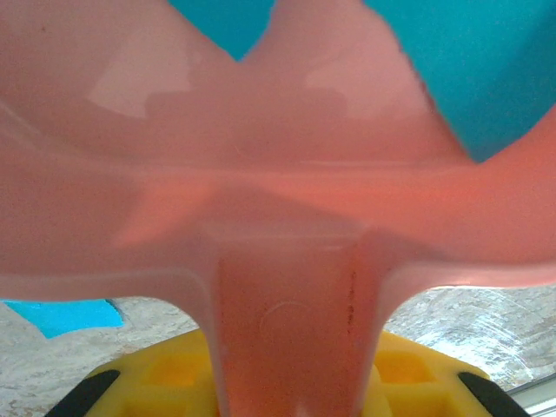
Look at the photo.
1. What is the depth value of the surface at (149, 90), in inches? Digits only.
2.9
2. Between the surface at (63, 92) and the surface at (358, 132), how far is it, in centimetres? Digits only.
6.4
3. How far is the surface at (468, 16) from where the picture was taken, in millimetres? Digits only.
68
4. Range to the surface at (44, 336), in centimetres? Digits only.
14.1
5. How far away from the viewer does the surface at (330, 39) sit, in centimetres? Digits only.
7.1
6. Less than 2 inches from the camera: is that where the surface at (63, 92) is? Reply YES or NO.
NO
